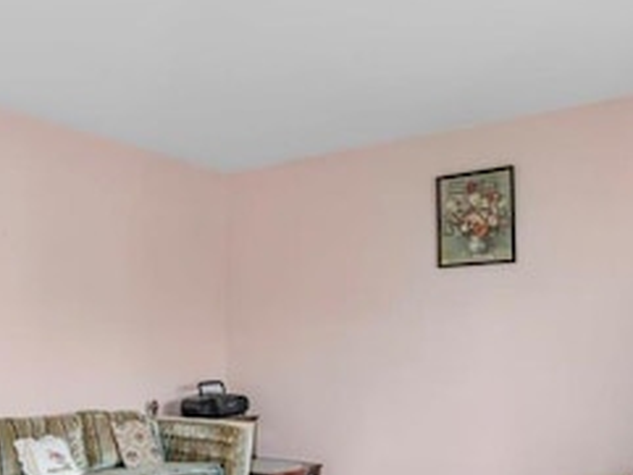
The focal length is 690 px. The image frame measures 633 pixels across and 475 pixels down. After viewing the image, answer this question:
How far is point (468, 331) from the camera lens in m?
4.62

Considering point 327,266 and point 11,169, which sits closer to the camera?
point 11,169

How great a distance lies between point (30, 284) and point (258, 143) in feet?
6.12

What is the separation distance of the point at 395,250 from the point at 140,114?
6.35 ft

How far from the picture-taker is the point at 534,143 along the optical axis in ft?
15.1

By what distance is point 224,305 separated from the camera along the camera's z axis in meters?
5.57

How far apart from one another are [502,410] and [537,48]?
6.81ft

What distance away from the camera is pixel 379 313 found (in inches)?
194

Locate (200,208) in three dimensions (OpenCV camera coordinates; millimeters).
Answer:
(-934, -205, 5448)

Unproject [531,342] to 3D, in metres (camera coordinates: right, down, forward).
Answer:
(1.24, 0.67, 4.44)

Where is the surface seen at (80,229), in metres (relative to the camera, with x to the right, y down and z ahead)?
(-1.53, -0.05, 4.31)

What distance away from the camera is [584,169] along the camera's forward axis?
14.7 feet

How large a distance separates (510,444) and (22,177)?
335cm

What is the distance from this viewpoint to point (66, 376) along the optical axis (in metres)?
4.08

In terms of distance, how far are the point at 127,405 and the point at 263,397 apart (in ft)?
3.87

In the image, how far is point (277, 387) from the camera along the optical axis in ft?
17.2

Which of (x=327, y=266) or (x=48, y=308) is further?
(x=327, y=266)

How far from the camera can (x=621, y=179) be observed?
4365 mm

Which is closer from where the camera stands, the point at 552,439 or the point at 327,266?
the point at 552,439

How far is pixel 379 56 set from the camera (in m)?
3.59

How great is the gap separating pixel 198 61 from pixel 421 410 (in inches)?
104
